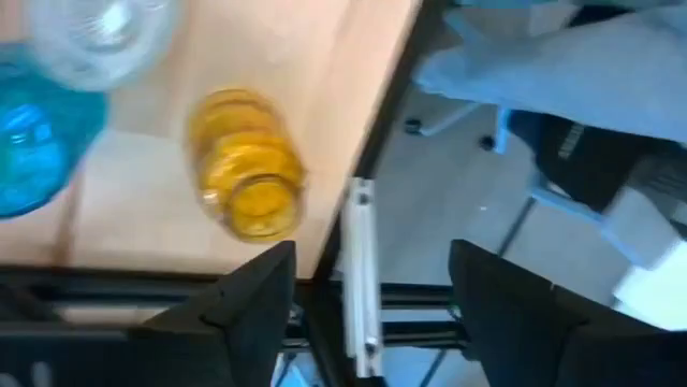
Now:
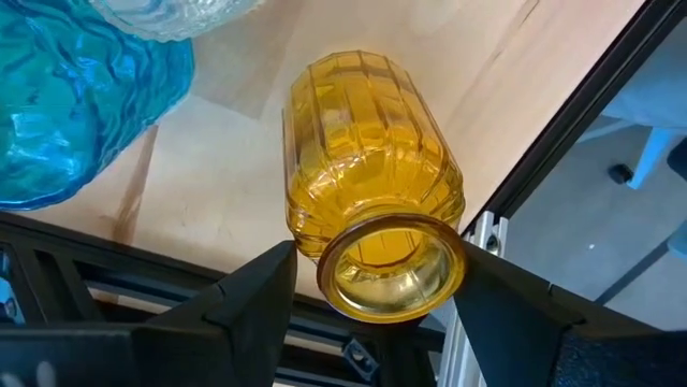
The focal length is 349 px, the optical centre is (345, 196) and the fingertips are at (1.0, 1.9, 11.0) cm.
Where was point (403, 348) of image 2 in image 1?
[323, 302]
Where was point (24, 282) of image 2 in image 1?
out of view
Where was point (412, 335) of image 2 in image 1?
[328, 288]
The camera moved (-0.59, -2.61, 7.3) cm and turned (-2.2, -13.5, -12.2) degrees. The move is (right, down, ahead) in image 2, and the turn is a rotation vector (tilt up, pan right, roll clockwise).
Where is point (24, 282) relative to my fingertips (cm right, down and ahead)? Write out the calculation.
Match in image 1: out of view, so can't triangulate
Estimated depth ≈ 16.5 cm
Right of the camera ≈ -15.4 cm
Down from the camera ≈ 4.1 cm
Offset = (right, down, depth) − fingertips = (-15.4, 4.1, 16.5) − (1.0, 1.9, 11.0) = (-16.4, 2.2, 5.5) cm
Between the fingers? no
